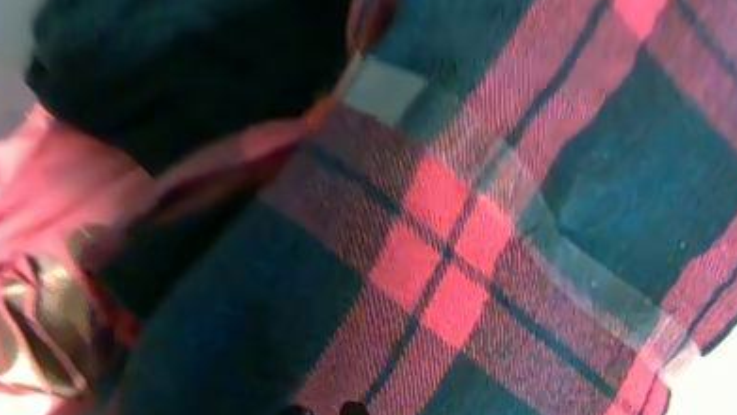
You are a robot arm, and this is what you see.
Measure the point at (x=308, y=14) to the plaid cloth located at (x=553, y=200), straight line. Use a full sentence.

The 3D distance between the point at (x=308, y=14) and the plaid cloth located at (x=553, y=200) comes to 4.9 inches.

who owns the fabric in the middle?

can't tell from the photo

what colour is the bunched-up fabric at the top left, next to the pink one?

it's a very dark green, almost black.

Would you say the plaid cloth located at (x=553, y=200) sits under 2 inches away from the camera? Answer yes or no.

no

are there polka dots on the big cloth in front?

no, it has a plaid pattern

